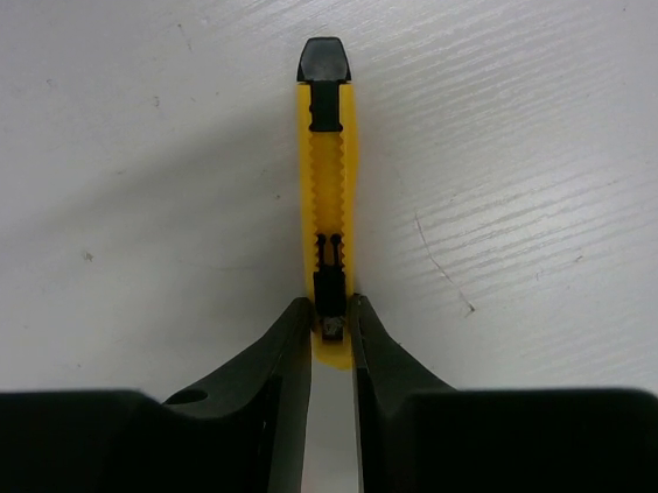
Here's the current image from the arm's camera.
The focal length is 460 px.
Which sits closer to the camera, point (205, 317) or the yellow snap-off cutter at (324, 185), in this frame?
the yellow snap-off cutter at (324, 185)
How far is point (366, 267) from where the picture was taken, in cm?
14.6 centimeters
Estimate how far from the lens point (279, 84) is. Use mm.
124 millimeters
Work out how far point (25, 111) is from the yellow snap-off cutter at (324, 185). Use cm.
8.5 centimeters
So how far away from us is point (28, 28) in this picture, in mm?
121 millimeters
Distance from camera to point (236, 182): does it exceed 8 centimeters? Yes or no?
yes
